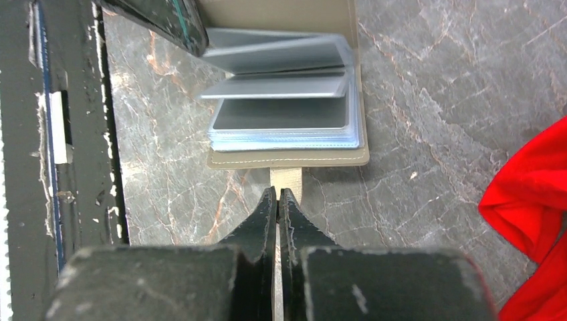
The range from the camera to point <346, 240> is 19.7 centimetres.
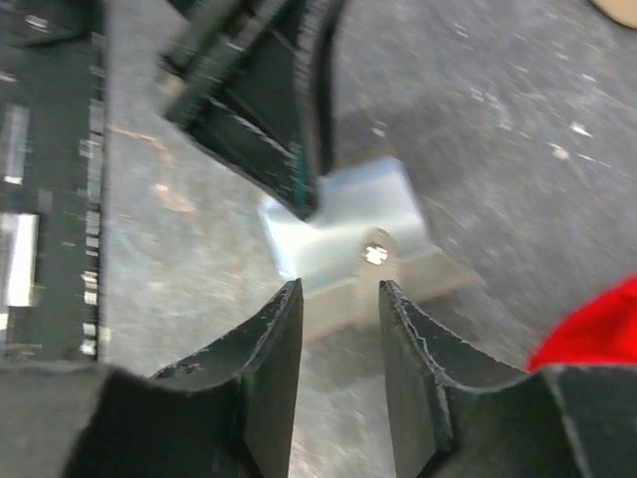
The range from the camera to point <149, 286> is 30.0 centimetres.
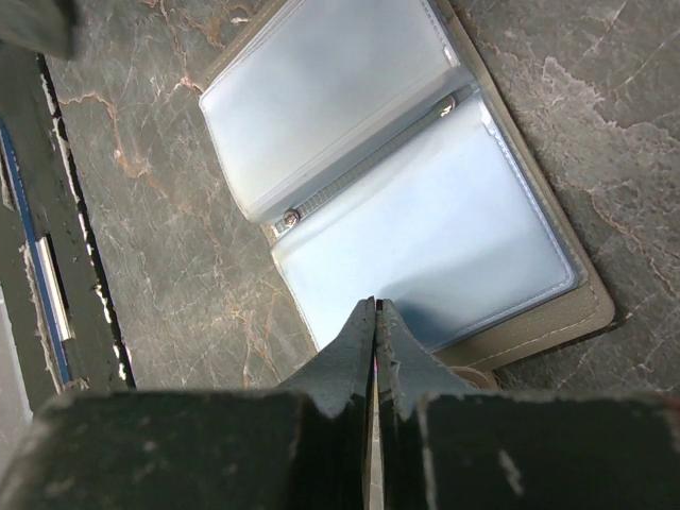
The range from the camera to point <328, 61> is 15.1 centimetres.
